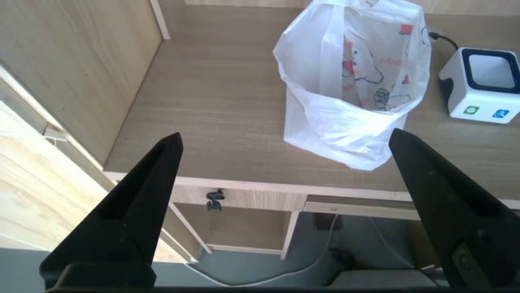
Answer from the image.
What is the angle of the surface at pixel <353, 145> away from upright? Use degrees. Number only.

42

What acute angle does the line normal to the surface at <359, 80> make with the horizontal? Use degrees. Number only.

80

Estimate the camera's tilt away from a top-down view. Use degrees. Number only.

34

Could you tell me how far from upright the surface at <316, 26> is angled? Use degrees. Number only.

37

